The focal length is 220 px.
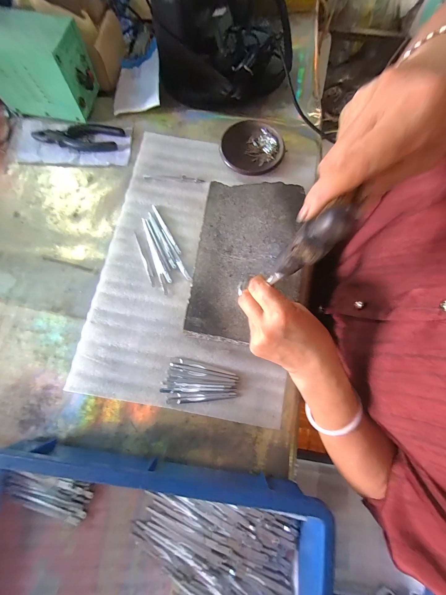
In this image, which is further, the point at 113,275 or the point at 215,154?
the point at 215,154

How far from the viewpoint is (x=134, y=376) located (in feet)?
1.107

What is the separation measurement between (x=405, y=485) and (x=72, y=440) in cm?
41.3

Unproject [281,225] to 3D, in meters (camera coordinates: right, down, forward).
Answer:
(0.086, -0.106, 0.324)

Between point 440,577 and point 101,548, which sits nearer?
point 440,577

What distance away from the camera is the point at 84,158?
0.411 m

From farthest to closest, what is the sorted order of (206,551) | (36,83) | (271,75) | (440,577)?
(271,75) > (36,83) > (206,551) > (440,577)

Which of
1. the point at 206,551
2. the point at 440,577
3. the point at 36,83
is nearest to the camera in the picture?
the point at 440,577

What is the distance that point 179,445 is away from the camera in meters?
0.324

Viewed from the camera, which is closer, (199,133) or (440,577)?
(440,577)

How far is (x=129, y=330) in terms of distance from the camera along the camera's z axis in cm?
34.8

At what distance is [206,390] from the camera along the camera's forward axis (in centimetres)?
32.8

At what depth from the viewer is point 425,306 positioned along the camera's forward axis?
0.649 ft

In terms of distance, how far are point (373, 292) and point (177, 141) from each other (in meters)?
0.420

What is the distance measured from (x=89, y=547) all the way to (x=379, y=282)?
0.490 metres

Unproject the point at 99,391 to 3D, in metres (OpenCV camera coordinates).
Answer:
(-0.184, 0.140, 0.330)

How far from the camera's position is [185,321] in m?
0.296

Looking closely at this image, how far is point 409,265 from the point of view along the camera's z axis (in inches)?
8.53

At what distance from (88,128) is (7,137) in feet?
0.533

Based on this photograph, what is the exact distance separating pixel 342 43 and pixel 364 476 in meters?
1.545

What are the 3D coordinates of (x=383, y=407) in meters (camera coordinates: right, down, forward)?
(0.158, 0.108, 0.218)

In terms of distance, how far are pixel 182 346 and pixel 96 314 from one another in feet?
0.486

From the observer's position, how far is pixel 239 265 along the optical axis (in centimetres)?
31.2
